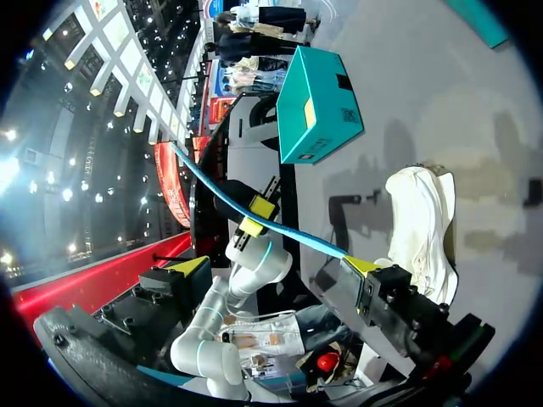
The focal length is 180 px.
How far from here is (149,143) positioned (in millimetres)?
5852

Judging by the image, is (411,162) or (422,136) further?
(411,162)

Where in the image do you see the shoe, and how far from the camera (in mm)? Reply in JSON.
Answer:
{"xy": [420, 220], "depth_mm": 178}

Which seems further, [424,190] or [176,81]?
[176,81]

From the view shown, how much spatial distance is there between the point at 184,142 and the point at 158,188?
2.30 m

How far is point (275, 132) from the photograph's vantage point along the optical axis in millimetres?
903

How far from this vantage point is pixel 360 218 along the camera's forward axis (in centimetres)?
45.4

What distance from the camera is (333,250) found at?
0.19m

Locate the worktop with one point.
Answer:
[441,102]

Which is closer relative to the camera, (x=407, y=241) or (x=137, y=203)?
(x=407, y=241)

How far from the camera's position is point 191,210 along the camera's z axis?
2521mm

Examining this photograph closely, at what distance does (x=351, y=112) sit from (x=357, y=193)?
222mm

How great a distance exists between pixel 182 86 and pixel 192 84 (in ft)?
1.69

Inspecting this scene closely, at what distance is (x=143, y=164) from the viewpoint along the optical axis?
5586 mm

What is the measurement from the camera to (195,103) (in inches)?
276.99

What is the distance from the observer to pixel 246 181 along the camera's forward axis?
8.613ft

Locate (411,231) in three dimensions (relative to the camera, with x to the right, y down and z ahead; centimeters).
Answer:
(19.0, 5.0, 19.2)

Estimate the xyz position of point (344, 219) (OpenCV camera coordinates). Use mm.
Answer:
(225, 74, 539)

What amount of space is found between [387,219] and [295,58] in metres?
0.54
